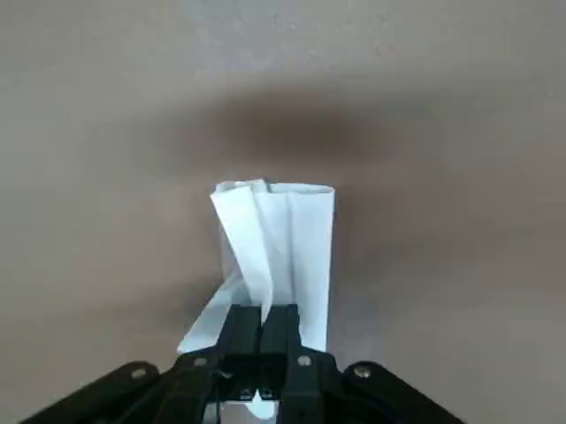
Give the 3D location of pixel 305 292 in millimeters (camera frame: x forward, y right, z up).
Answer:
(154, 9, -35)

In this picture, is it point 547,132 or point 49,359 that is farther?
point 49,359

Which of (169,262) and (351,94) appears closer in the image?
(351,94)

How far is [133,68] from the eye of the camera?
136 millimetres

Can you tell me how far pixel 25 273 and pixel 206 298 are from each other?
0.094 meters

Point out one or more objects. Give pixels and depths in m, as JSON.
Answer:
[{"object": "white tissue", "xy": [279, 237], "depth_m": 0.148}]

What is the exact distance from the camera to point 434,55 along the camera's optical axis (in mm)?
129

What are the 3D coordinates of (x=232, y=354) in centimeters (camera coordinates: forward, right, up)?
(10.6, -1.7, -4.3)

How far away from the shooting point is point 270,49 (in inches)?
5.15

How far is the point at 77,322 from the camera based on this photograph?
183mm

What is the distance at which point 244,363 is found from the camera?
0.353ft

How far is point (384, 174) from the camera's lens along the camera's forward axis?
0.146 metres

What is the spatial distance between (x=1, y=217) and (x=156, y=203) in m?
0.078

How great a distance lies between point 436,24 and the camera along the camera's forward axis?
125 mm

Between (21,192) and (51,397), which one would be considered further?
(51,397)

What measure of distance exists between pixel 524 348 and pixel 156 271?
19.2cm

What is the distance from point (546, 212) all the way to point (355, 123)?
0.094 m

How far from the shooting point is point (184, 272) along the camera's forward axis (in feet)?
0.553
